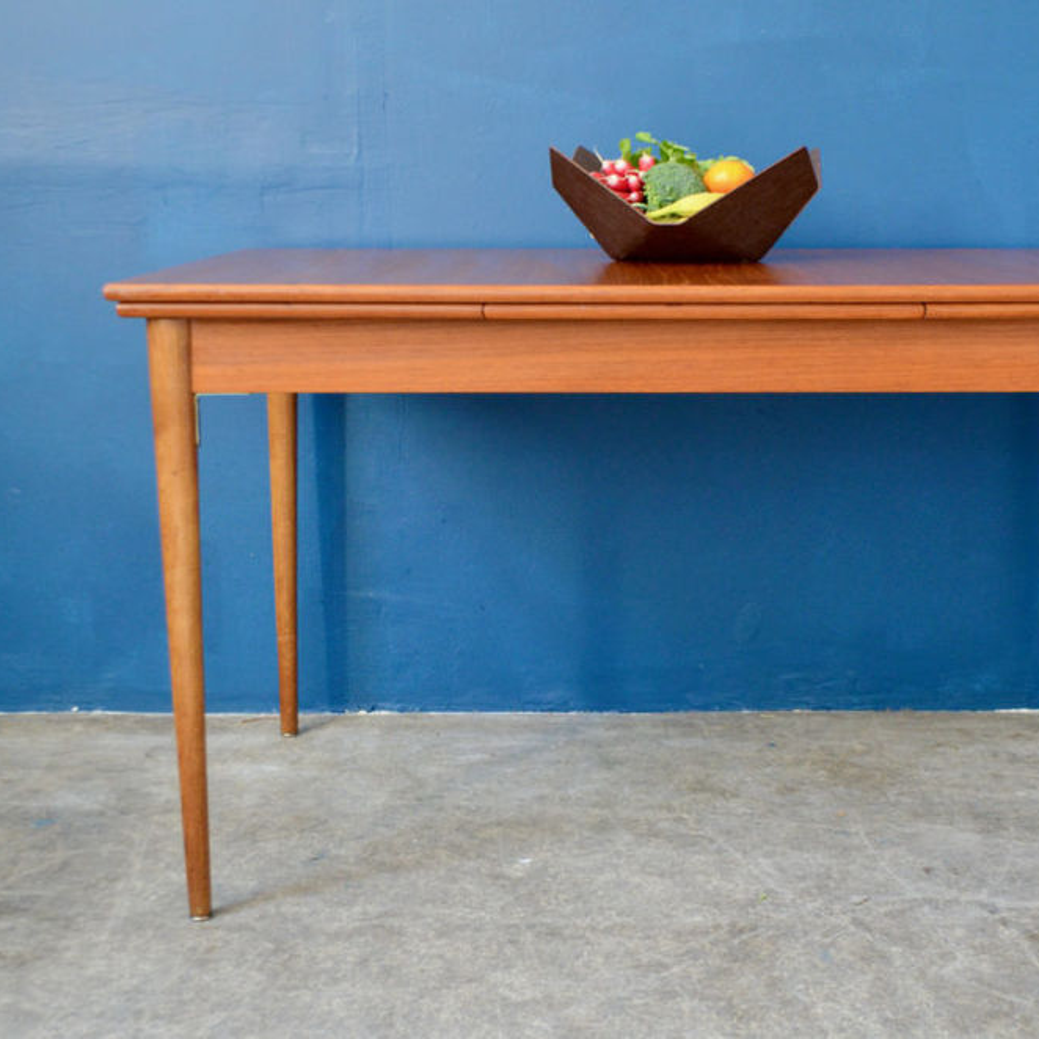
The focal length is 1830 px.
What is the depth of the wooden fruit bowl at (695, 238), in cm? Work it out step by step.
Edges: (552, 185), (820, 185)
Physical span ≈ 35.5 cm
Span in pixels = 820 - 552 = 268 px
Depth = focal length × physical span / span in pixels = 1830 × 35.5 / 268 = 242.4 cm
